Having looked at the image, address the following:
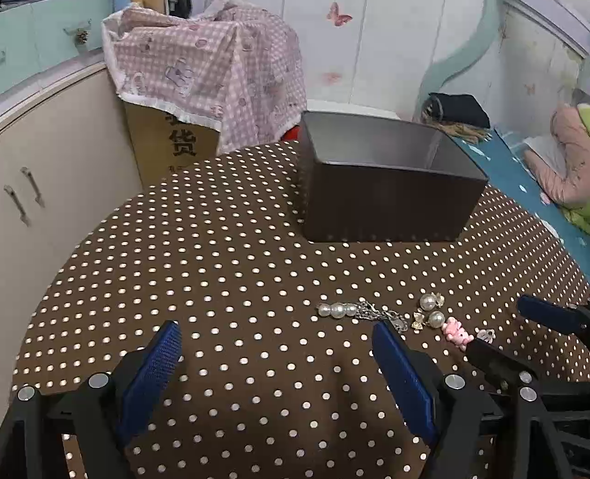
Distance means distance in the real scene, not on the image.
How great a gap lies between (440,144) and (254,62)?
697 mm

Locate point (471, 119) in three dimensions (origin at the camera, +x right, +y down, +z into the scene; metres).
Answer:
(0.894, -0.605, 1.137)

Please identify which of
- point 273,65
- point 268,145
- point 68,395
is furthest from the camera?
point 273,65

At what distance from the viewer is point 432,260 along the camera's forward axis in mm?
214

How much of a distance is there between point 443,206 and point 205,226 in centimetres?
18.8

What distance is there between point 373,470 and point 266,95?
1008 millimetres

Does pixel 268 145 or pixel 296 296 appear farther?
pixel 268 145

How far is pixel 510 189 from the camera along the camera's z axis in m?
0.917

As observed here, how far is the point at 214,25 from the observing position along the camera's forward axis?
59.9 cm

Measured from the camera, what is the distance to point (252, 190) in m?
0.258

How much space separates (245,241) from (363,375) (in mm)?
126

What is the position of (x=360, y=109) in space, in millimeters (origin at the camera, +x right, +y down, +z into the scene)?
(353, -690, 1379)

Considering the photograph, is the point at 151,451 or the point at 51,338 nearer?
the point at 151,451

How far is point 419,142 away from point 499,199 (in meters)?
0.151

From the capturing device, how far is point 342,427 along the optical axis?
124 mm

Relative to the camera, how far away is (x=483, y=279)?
0.664ft

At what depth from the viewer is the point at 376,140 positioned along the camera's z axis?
0.843 ft

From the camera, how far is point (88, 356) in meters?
0.131

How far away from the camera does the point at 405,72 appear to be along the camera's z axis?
1.270 meters

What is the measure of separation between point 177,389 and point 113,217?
6.65 inches

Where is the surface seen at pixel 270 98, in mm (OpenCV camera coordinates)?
(-83, -517, 948)

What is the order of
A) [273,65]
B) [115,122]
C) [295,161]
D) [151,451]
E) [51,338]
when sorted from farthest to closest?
1. [273,65]
2. [115,122]
3. [295,161]
4. [51,338]
5. [151,451]

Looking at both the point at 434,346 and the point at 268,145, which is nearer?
the point at 434,346
